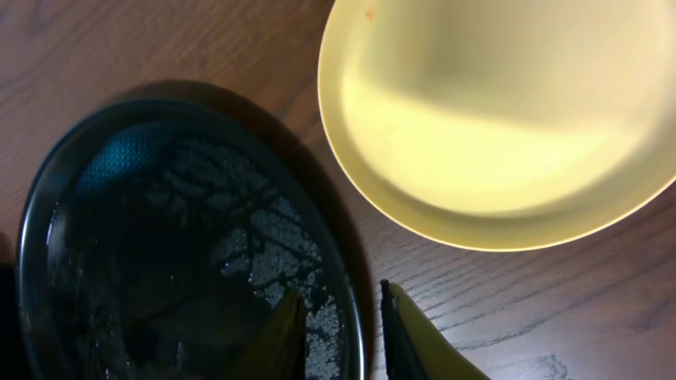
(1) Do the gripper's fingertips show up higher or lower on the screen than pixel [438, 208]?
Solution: lower
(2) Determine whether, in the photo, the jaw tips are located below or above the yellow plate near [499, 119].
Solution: below
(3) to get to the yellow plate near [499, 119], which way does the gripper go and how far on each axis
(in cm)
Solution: 9.3 to the right, 2.6 up and 12.3 forward
